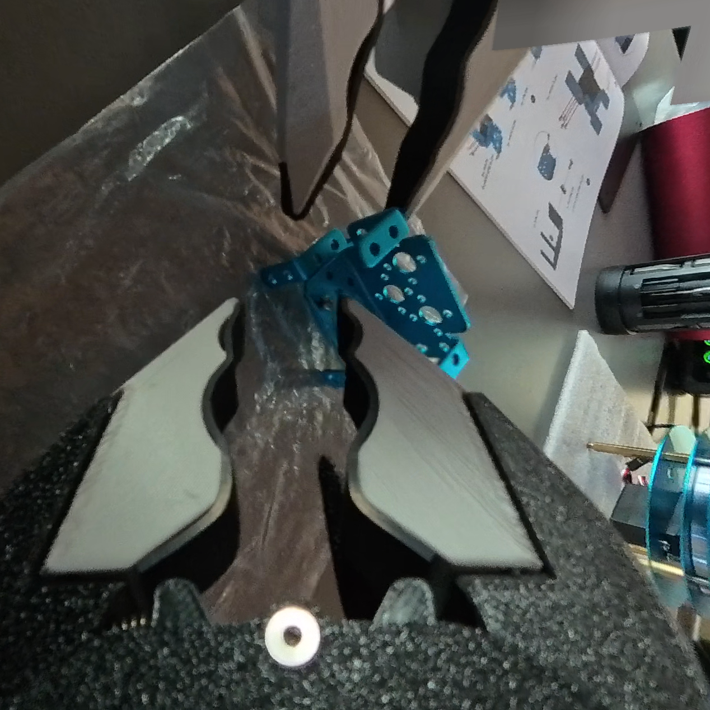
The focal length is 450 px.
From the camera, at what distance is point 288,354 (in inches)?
7.06

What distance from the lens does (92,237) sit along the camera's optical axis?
129 millimetres

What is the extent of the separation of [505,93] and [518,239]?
0.091m

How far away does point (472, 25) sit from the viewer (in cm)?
12.4

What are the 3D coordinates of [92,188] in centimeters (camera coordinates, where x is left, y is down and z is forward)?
(8.2, -5.1, 12.9)

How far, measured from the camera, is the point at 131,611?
0.198 feet

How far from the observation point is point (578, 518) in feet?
0.245

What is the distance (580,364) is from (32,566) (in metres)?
0.357

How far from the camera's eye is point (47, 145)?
0.394 feet

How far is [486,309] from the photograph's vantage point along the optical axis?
0.279m

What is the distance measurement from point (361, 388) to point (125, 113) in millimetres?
119

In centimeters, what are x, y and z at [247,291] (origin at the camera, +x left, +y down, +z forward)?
(4.2, -2.4, 16.6)

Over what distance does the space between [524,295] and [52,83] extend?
275 millimetres

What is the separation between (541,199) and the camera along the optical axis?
1.068ft

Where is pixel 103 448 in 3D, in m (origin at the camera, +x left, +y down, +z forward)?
(0.046, 0.017, 0.076)

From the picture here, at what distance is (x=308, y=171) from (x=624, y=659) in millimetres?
116

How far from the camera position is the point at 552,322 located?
1.095ft
